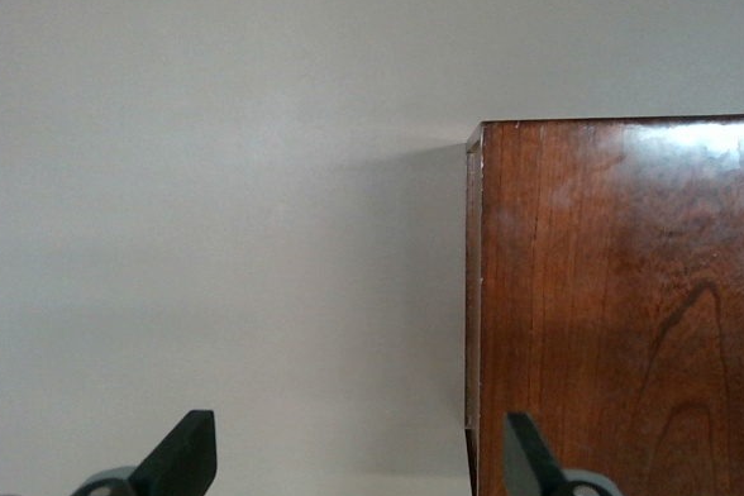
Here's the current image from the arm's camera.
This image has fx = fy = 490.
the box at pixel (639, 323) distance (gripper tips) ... 0.267m.
